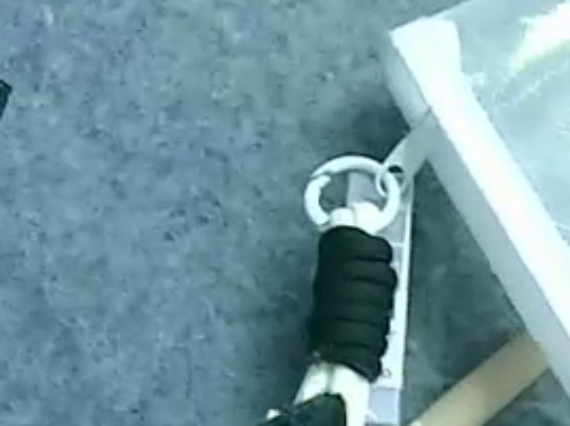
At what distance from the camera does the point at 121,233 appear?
24.7 cm
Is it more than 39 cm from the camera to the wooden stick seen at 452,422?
no
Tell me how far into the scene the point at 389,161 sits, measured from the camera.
22.0 cm
